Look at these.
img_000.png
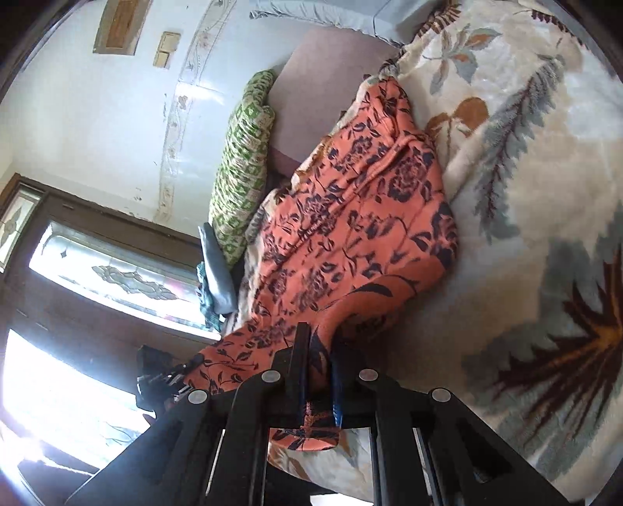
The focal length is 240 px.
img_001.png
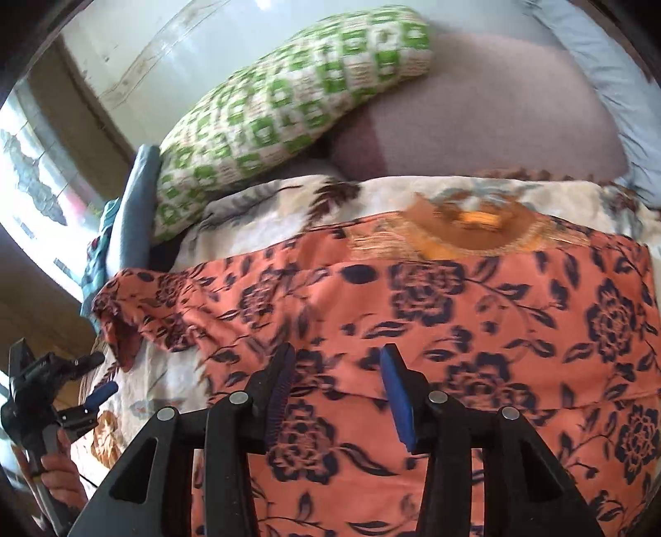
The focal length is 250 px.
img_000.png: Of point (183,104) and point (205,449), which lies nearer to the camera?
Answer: point (205,449)
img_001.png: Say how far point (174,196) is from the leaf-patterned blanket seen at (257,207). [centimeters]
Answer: 17.2cm
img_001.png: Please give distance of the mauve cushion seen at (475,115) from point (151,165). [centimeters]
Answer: 56.2cm
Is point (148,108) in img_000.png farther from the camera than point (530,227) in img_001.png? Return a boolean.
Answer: true
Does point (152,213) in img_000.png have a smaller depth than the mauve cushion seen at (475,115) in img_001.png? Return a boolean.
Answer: false
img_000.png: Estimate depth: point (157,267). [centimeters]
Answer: 123.8cm
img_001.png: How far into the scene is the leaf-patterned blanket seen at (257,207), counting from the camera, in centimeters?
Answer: 39.3cm
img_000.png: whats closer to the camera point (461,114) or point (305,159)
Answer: point (461,114)
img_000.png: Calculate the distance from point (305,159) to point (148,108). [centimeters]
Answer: 85.9cm
